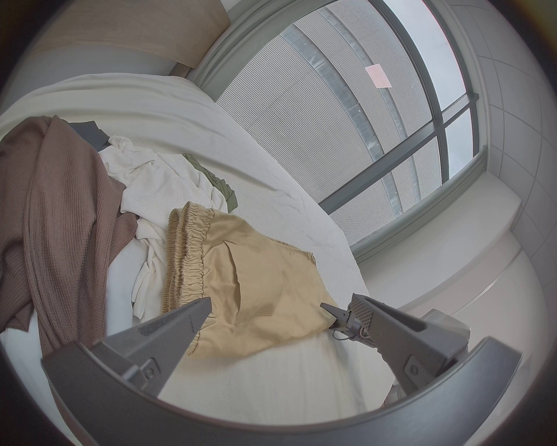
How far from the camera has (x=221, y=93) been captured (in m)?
0.76

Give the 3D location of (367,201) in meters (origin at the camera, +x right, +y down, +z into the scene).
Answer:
(0.953, -0.231, 1.436)

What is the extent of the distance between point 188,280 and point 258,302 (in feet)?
0.32

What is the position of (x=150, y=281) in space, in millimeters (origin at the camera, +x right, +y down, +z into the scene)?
(-130, 59, 119)

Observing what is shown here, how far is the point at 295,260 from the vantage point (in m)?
0.44

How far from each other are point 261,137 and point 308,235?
2.871 ft

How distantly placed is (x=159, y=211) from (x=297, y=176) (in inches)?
50.37

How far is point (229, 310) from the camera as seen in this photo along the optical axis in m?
0.16

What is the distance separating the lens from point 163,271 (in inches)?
5.32

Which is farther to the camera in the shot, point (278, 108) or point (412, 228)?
point (412, 228)

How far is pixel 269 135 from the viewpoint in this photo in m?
1.07

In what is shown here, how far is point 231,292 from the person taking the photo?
0.526ft

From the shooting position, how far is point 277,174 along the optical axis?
82.4 cm

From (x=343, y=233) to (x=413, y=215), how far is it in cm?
92.0

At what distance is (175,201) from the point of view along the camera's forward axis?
18.4cm

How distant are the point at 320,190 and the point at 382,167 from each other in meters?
0.65

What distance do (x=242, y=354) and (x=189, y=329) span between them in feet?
0.51

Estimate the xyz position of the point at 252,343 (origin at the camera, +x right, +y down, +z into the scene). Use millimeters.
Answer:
(-36, 176, 182)

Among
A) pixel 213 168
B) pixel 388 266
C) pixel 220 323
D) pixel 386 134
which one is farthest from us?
pixel 388 266

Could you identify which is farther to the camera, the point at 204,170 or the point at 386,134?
the point at 386,134

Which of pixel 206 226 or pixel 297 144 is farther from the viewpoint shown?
pixel 297 144

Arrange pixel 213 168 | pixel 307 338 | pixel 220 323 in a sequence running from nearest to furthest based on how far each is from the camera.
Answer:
1. pixel 220 323
2. pixel 307 338
3. pixel 213 168

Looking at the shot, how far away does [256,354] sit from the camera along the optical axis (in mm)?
188
